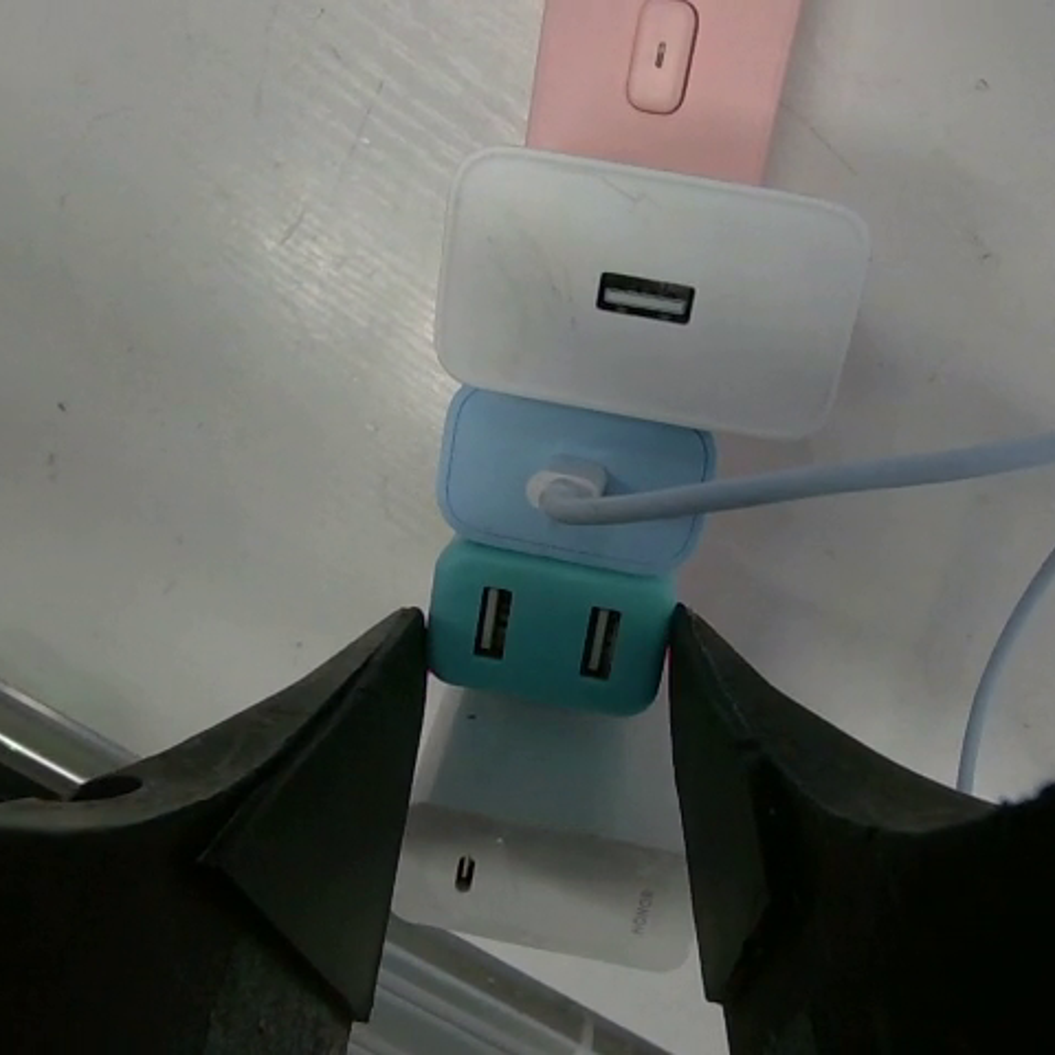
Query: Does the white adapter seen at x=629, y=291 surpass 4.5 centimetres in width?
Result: no
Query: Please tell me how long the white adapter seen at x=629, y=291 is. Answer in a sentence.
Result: It comes to about 5.2 centimetres.
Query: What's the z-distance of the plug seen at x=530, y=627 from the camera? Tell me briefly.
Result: Approximately 13.9 centimetres.
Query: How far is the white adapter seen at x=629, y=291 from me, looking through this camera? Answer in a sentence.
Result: It's about 11.0 centimetres away.
